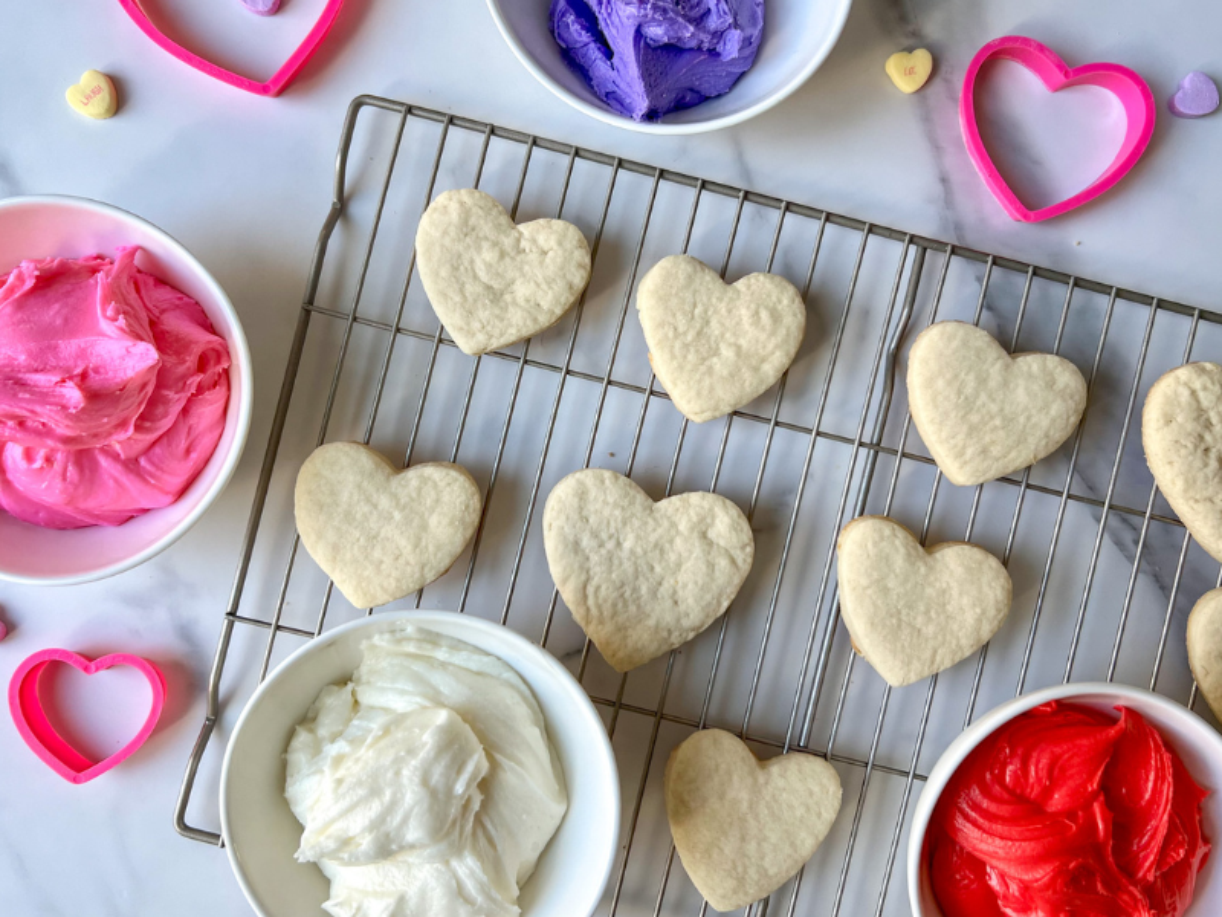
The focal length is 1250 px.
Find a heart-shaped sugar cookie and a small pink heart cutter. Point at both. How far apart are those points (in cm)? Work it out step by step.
Heart-shaped sugar cookie: pixel (642, 563), depth ≈ 38.3 cm
Small pink heart cutter: pixel (1056, 83), depth ≈ 40.7 cm
Difference in the image plane ≈ 20.5 cm
Depth difference = 40.7 − 38.3 = 2.4 cm
Total distance = √(difference in the image plane² + depth difference²) = √(20.5² + 2.4²) = 20.6 cm
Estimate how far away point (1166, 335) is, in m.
0.408
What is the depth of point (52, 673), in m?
0.407
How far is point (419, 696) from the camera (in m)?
0.343
